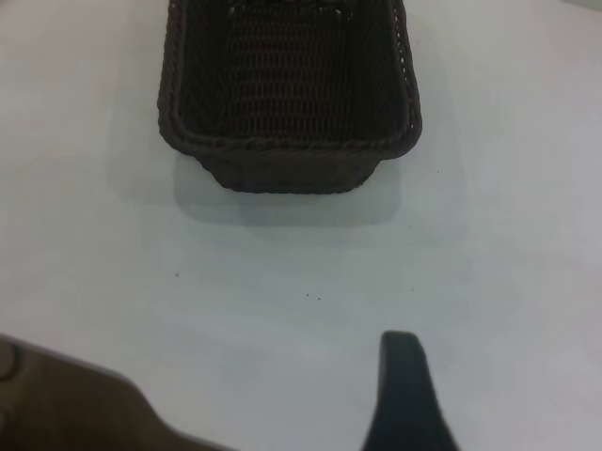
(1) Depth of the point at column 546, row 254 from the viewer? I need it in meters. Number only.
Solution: 0.497
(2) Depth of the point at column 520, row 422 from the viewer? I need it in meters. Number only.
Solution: 0.424
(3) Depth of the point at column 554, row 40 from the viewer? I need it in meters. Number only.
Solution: 0.637
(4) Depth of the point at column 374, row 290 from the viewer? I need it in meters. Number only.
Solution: 0.467
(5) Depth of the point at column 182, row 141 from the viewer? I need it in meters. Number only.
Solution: 0.404
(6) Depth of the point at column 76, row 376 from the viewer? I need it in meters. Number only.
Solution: 0.418
